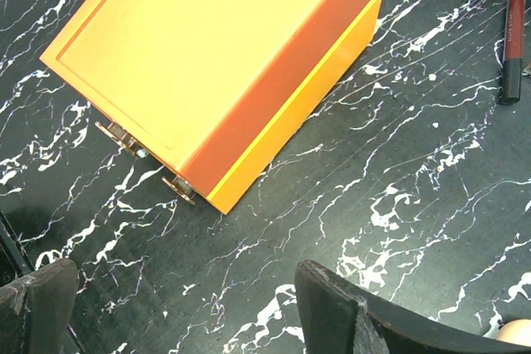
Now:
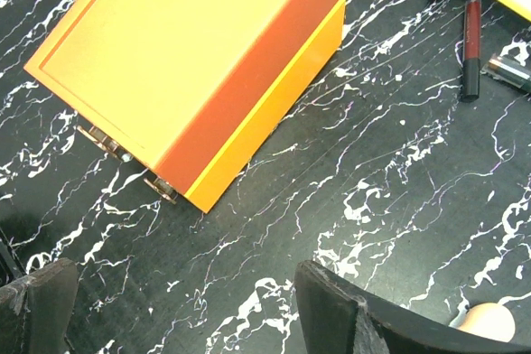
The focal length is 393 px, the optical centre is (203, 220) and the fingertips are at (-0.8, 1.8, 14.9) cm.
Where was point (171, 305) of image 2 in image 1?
[186, 309]
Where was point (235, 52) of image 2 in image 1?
[268, 49]
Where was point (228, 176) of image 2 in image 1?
[250, 177]
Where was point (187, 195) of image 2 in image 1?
[209, 197]
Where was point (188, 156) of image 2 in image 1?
[214, 158]
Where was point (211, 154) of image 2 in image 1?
[236, 156]
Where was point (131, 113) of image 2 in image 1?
[155, 110]
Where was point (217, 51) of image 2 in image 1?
[248, 48]
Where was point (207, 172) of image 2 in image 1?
[231, 173]
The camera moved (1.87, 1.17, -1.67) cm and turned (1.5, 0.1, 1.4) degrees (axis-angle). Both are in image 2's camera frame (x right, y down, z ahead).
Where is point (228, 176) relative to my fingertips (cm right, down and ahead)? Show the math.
Same point in image 1: (250, 177)
Lens distortion: small
With the camera's turn undone = (250, 177) rotated by (-1.5, -0.1, -1.4) degrees = (248, 186)
Disparity in x = 248 - 228 = 20 px
Pixels from centre = 248 - 203 = 45 px
Depth = (focal length · move right - pixels from centre · move ahead) / disparity = (393 · 1.87 - 45 · (-1.67)) / 20 = (734.91 - (-75.15)) / 20 = 810.06 / 20 = 40.5 cm
Right of the camera = (x - centre x) · depth / focal length = (228 - 203) · 40.5 / 393 = 2.6 cm
Down from the camera = (y - centre y) · depth / focal length = (176 - 220) · 40.5 / 393 = -4.5 cm
From the fingertips = (right, down, depth) - fingertips = (2.6, -4.5, 40.5) - (-0.8, 1.8, 14.9) = (3.4, -6.3, 25.6) cm
Between the fingers? no
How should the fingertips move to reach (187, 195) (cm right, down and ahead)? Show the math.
Same point in image 1: (209, 197)
Lens distortion: small
With the camera's turn undone = (209, 197) rotated by (-1.5, -0.1, -1.4) degrees = (208, 207)
Disparity in x = 208 - 187 = 21 px
Pixels from centre = 208 - 203 = 5 px
Depth = (focal length · move right - pixels from centre · move ahead) / disparity = (393 · 1.87 - 5 · (-1.67)) / 21 = (734.91 - (-8.35)) / 21 = 743.26 / 21 = 35.4 cm
Right of the camera = (x - centre x) · depth / focal length = (187 - 203) · 35.4 / 393 = -1.4 cm
Down from the camera = (y - centre y) · depth / focal length = (195 - 220) · 35.4 / 393 = -2.3 cm
From the fingertips = (right, down, depth) - fingertips = (-1.4, -2.3, 35.4) - (-0.8, 1.8, 14.9) = (-0.6, -4.1, 20.5) cm
Between the fingers? no
